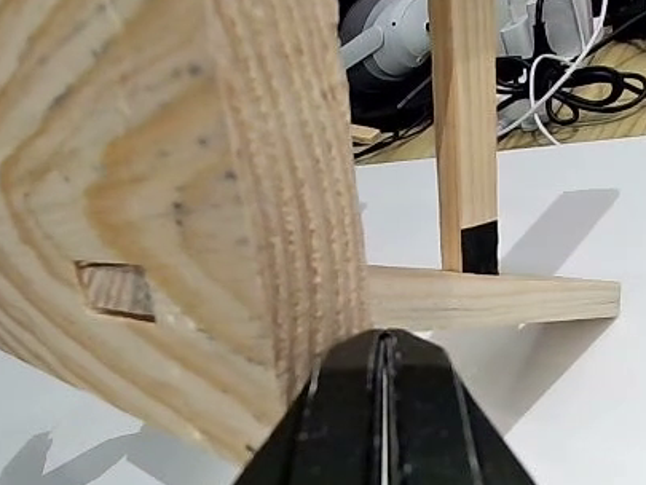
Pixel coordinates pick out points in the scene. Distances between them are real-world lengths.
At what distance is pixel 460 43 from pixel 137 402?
0.557 feet

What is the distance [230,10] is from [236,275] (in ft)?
0.152

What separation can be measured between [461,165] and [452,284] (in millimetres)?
64

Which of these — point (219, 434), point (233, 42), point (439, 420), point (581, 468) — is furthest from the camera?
point (581, 468)

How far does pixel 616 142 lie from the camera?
0.373 metres

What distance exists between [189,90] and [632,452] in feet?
0.676

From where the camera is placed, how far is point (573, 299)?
208 millimetres

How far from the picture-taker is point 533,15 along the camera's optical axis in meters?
0.505

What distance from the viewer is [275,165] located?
0.317 feet

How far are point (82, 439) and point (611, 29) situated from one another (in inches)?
25.59

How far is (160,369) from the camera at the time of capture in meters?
0.130

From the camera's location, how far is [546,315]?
7.67 inches

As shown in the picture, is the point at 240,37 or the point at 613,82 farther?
the point at 613,82

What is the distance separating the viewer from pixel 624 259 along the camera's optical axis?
268mm

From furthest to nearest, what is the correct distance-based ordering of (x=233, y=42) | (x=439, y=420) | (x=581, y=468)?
(x=581, y=468)
(x=233, y=42)
(x=439, y=420)

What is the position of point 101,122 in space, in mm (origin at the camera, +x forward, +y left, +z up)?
(119, 48, 26)

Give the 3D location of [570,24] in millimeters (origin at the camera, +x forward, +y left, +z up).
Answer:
(492, -247, 216)

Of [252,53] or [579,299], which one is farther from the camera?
[579,299]

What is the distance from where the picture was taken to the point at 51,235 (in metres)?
0.153

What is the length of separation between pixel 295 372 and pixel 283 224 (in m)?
0.030

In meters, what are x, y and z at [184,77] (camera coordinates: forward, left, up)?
(0.097, 0.024, 0.029)

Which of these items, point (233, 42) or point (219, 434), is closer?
point (233, 42)

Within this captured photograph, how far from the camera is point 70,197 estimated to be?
138mm
